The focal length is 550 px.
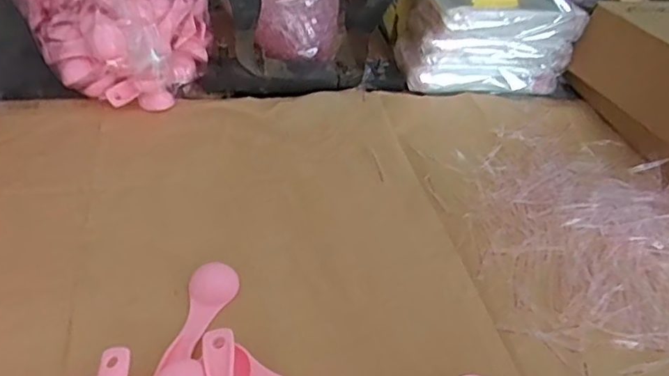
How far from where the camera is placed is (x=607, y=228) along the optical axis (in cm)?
49.4

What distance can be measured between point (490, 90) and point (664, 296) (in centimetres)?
34.3

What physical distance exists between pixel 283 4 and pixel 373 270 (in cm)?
36.8

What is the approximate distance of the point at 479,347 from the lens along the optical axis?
39.6cm

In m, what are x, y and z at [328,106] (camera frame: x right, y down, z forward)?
(-0.007, -0.090, 0.625)

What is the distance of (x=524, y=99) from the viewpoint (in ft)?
2.269

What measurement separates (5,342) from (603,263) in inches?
18.27

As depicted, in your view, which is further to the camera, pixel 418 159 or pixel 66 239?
pixel 418 159

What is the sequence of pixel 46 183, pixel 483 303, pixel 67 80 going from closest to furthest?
pixel 483 303, pixel 46 183, pixel 67 80

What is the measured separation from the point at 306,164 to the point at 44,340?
0.282 m

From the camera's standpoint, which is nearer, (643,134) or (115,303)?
(115,303)

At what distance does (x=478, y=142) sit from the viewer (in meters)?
0.597

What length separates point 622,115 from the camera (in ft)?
2.151

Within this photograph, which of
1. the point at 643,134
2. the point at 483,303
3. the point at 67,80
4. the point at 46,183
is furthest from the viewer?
the point at 643,134

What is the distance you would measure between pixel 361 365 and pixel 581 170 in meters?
0.352

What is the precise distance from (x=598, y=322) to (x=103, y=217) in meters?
0.405

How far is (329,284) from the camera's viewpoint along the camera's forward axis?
0.438m

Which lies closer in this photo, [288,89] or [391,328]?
[391,328]

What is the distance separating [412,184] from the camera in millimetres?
538

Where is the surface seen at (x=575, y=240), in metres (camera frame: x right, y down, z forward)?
(0.211, 0.046, 0.477)

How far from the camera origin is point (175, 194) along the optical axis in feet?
1.601

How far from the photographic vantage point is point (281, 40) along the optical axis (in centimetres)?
68.9

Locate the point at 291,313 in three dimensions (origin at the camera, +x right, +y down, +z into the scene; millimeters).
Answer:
(-32, 95, 409)
